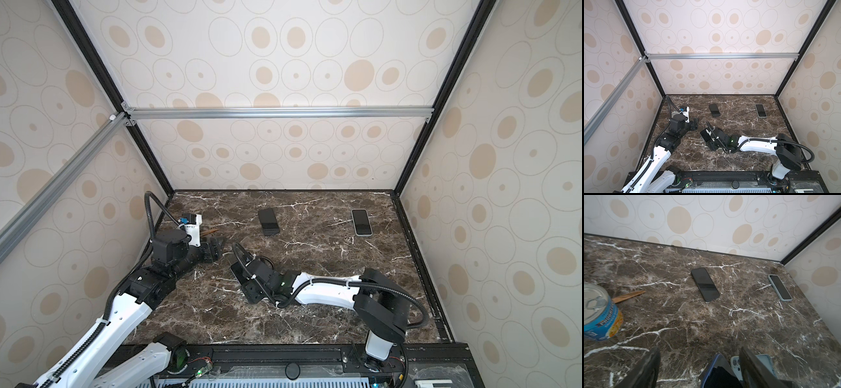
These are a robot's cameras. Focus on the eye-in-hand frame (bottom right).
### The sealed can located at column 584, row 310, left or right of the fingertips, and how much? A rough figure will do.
21 centimeters to the left

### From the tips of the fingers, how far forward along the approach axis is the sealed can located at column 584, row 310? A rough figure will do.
about 11 centimeters

